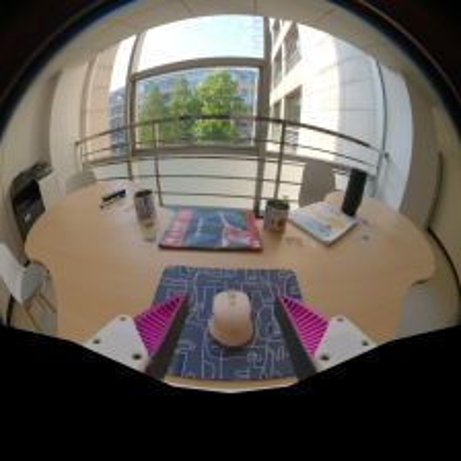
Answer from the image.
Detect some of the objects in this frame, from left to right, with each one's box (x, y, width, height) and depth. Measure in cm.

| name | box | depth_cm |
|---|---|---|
| printed mug | [134, 189, 20, 29] | 55.0 |
| dark blue mouse pad | [152, 265, 151, 116] | 23.5 |
| red and blue magazine | [158, 210, 105, 39] | 53.8 |
| beige computer mouse | [208, 290, 45, 56] | 25.4 |
| printed mug | [263, 200, 27, 33] | 50.9 |
| white illustrated booklet | [288, 202, 70, 43] | 60.2 |
| white chair | [298, 161, 37, 47] | 132.3 |
| black cylindrical speaker | [342, 169, 24, 47] | 63.0 |

